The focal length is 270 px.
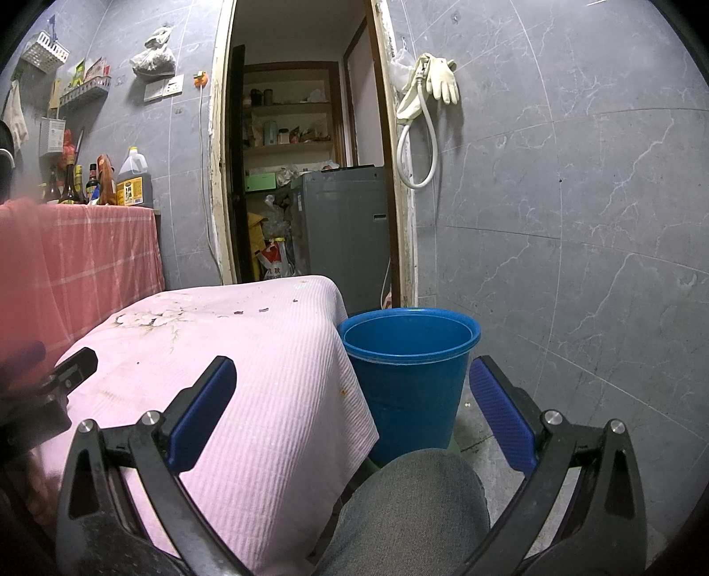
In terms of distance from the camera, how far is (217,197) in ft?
2.774

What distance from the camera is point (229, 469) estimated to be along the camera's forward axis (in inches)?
5.24

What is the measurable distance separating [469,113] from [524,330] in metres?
0.707

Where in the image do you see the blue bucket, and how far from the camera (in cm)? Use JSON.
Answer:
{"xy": [410, 377], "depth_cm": 37.5}

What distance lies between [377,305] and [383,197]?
1.951 ft

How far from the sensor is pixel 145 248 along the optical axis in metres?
0.647

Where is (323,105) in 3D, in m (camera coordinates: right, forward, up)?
(-0.227, 1.991, 1.526)

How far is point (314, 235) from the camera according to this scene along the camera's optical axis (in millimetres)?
1320

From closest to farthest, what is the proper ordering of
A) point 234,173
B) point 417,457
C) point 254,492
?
1. point 254,492
2. point 417,457
3. point 234,173

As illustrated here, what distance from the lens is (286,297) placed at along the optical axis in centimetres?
40.8

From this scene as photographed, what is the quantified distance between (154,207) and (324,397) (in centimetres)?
93.4

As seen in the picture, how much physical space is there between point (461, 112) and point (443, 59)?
8.91 inches

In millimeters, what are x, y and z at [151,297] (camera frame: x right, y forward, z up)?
(-441, 488, -34)

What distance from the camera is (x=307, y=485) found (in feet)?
0.602

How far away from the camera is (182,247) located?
83.5 cm

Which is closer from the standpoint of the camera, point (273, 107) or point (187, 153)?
point (187, 153)

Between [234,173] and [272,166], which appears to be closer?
[234,173]

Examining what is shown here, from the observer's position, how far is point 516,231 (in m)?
0.652
